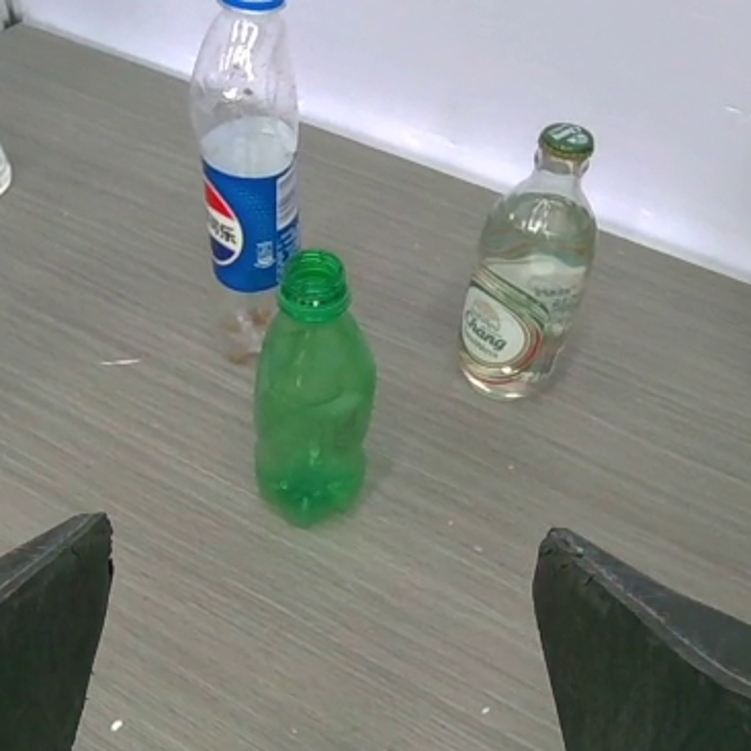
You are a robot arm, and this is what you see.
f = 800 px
After spinning the image a full circle, would the bottle @ (541, 232) lie left or right of centre?
right
If the camera image were accidentally flipped horizontally twice, which side of the gripper would the bottle @ (541, 232) be on, right or left?
right
